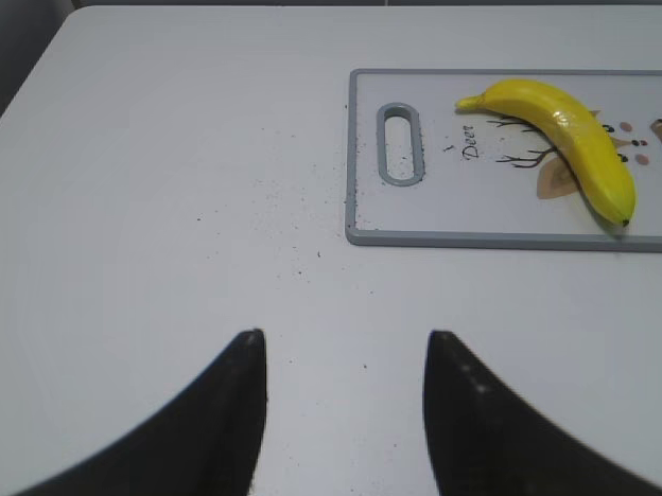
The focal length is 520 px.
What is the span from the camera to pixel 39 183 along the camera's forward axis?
18.67 inches

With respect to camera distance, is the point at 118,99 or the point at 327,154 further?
the point at 118,99

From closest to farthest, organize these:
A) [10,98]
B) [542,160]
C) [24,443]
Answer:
1. [24,443]
2. [542,160]
3. [10,98]

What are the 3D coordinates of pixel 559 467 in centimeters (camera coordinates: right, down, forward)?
(3.0, 2.9, 6.9)

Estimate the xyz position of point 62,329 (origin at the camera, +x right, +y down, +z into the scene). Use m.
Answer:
(-0.192, 0.058, 0.379)

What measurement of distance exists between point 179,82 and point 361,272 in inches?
12.52

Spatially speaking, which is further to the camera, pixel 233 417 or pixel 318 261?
pixel 318 261

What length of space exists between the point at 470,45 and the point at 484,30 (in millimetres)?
35

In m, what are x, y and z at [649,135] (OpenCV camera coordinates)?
(0.286, -0.101, 0.465)

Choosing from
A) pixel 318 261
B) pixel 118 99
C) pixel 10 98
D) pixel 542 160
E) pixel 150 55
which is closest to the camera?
pixel 318 261

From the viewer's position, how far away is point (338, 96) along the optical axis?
0.530 meters

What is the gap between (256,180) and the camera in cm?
46.2

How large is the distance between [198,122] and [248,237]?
164 mm

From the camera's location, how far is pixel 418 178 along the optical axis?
446mm

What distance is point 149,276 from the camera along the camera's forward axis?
0.404m

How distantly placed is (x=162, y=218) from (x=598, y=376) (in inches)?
13.63

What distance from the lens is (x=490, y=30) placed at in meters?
0.588

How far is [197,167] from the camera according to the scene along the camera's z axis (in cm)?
47.6

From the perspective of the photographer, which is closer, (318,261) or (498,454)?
(498,454)

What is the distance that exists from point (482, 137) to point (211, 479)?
0.447 m

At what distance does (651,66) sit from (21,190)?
62.4 cm

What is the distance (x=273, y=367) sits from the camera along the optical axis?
352 mm

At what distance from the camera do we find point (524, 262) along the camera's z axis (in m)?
0.394
